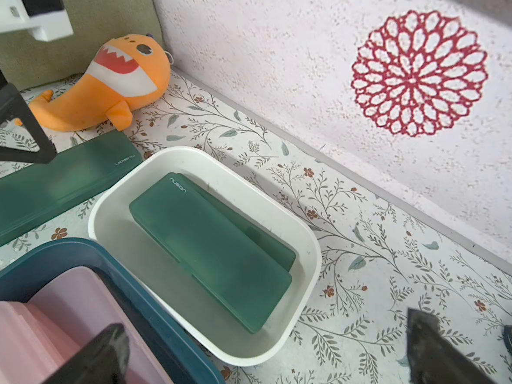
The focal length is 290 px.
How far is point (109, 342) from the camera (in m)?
0.086
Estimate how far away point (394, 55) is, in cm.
40.3
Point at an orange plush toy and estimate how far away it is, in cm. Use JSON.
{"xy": [107, 86], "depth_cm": 43.2}
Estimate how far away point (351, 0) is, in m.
0.388
